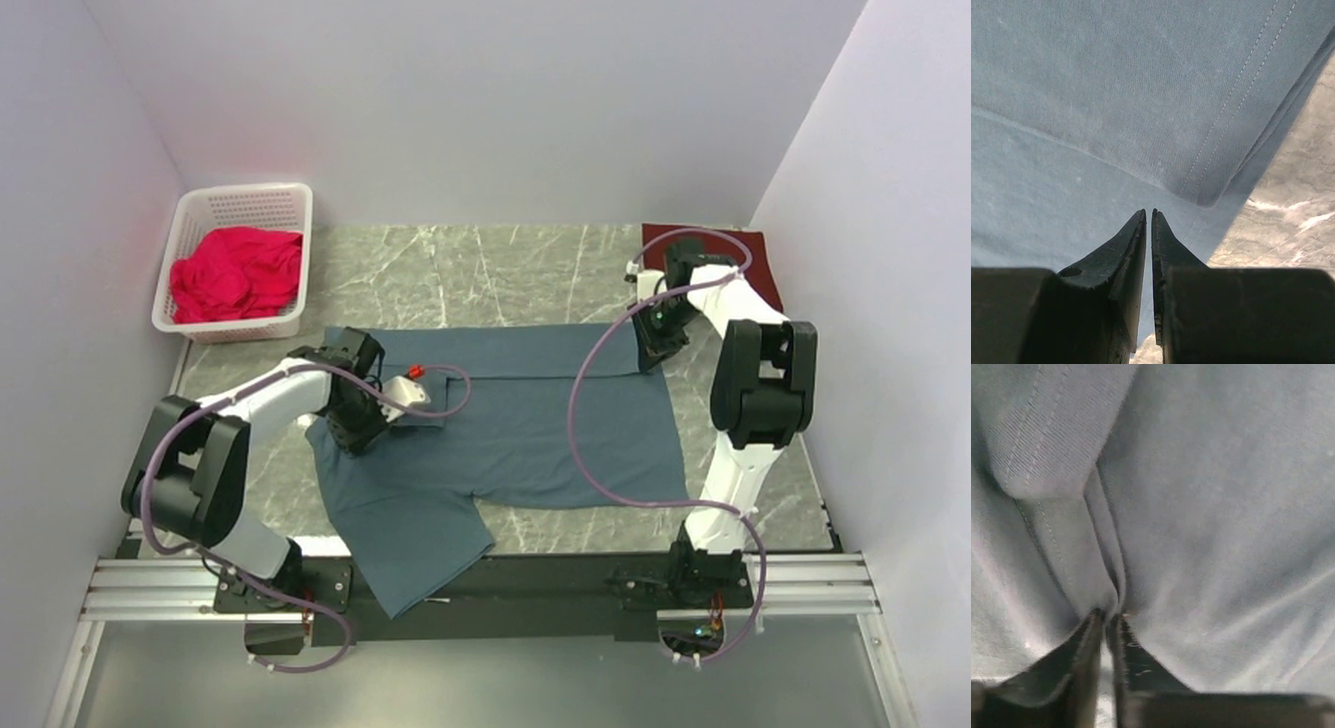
hand lateral shift for the blue-grey cloth near (1246, 490): right by 4.7 centimetres
